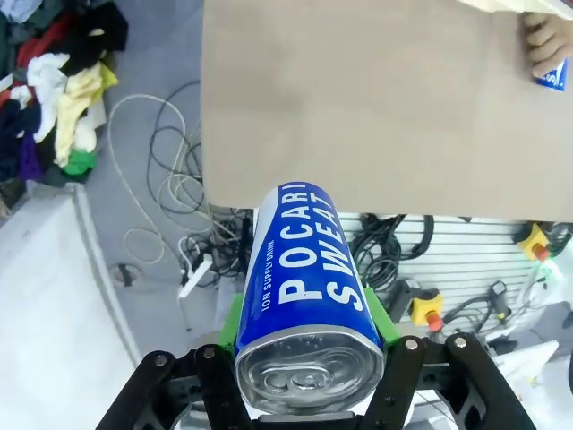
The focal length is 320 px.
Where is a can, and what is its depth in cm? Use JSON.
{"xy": [309, 358], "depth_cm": 9.7}
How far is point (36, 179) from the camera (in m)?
1.098
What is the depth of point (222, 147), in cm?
42.8
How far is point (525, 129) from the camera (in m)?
0.429
